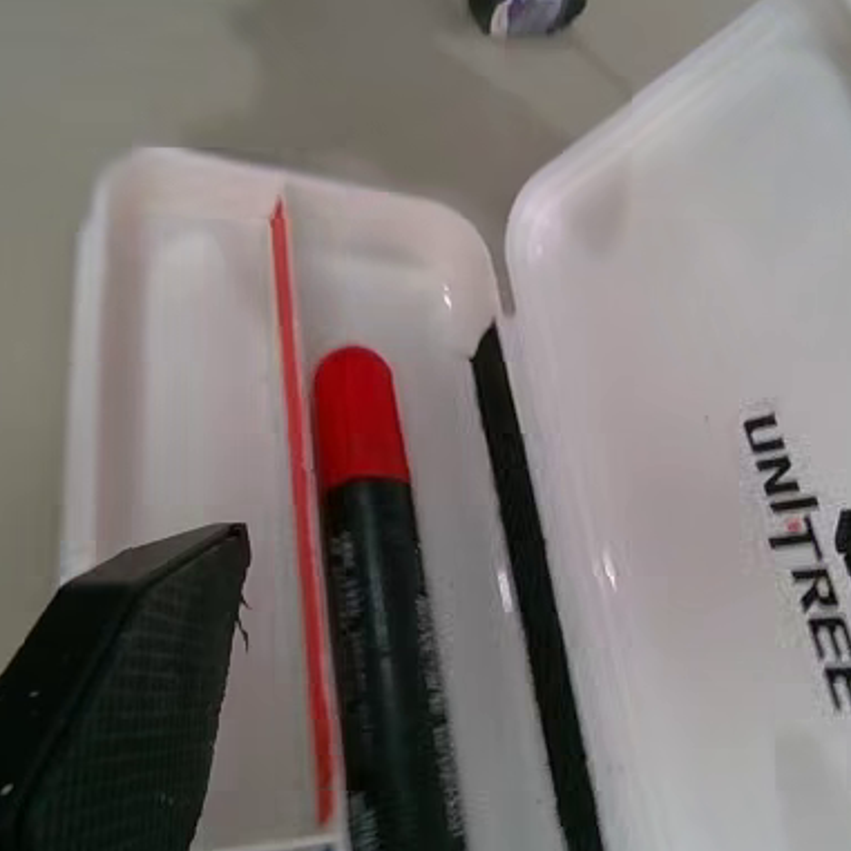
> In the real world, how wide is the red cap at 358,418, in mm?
Probably around 16 millimeters.
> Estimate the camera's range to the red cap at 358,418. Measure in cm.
17.4 centimeters or so.
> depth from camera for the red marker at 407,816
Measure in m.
Around 0.147 meters.
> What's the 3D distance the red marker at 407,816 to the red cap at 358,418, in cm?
My estimate is 7.4 centimeters.
